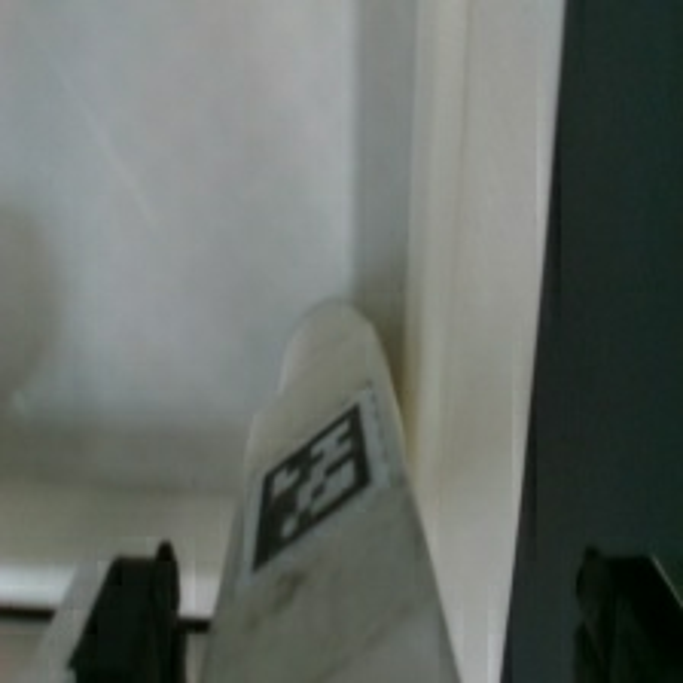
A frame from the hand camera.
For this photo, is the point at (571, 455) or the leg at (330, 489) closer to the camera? the leg at (330, 489)
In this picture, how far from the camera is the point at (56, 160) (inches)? roughly 5.1 inches
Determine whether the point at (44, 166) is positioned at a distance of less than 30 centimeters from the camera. yep
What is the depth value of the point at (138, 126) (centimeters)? roughly 12.8 centimeters
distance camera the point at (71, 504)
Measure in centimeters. roughly 13.6 centimeters
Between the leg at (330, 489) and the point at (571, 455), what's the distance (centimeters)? roughly 10.3 centimeters
